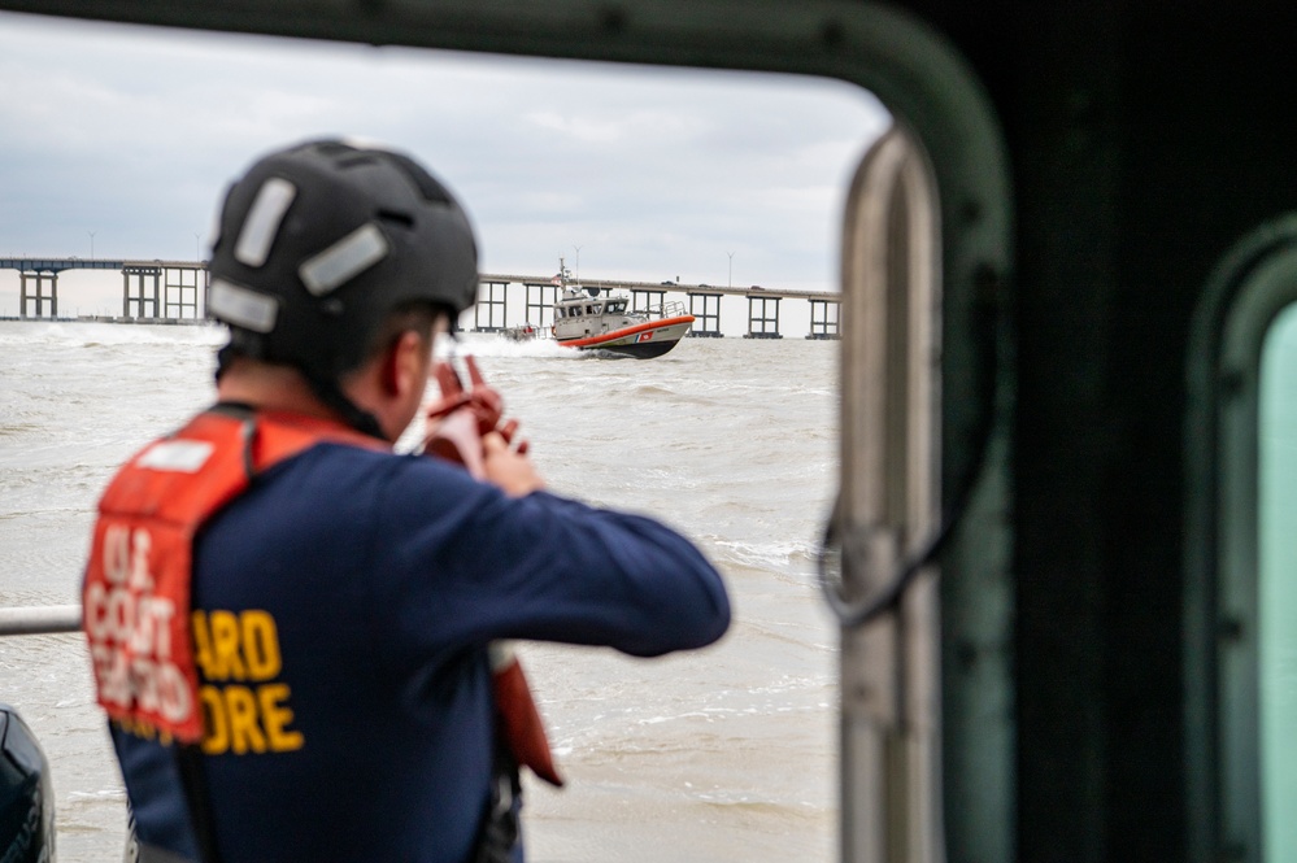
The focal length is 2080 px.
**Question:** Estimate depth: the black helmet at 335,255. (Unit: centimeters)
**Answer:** 214.0 centimeters.

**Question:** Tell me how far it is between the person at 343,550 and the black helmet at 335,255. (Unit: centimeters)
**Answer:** 31.9 centimeters.

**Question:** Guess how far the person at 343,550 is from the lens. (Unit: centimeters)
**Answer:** 202.9 centimeters.

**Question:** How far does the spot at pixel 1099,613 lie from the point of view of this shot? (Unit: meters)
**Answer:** 2.111 meters.

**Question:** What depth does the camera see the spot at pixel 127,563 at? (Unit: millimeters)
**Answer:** 2131 millimeters.

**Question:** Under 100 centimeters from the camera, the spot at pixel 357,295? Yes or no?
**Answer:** No.

